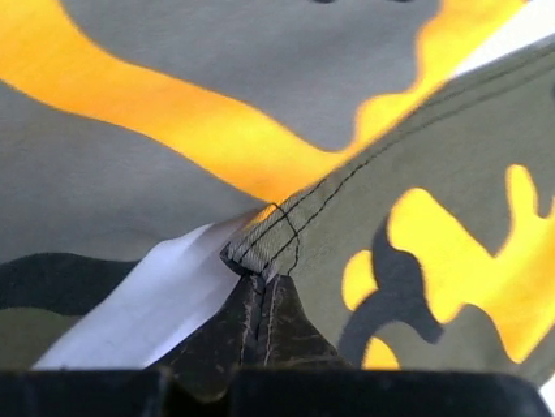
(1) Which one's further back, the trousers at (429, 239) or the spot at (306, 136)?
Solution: Between the spot at (306, 136) and the trousers at (429, 239), the one that lies farther from the camera is the trousers at (429, 239).
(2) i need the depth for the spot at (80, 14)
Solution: The camera's distance to the spot at (80, 14) comes out to 5.0 in.
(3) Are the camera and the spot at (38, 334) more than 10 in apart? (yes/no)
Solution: No
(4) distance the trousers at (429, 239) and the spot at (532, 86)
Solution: distance from the trousers at (429, 239) to the spot at (532, 86) is roughly 2.8 in
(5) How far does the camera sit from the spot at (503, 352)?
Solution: The estimated depth of the spot at (503, 352) from the camera is 9.1 in.
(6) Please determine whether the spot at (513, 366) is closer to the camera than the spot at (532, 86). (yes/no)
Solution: No
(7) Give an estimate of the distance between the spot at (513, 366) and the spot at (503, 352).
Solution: Straight-line distance, the spot at (513, 366) to the spot at (503, 352): 0.5 in.
